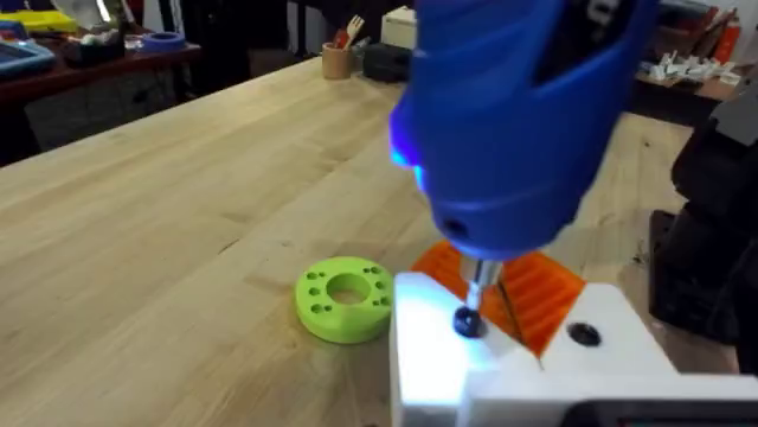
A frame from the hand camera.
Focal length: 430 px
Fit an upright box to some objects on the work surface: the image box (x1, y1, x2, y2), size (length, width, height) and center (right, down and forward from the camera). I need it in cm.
1. lime green plastic ring: [295, 256, 392, 344], [7.9, 7.8, 2.1], [-3.0, 7.5, 36.6] cm

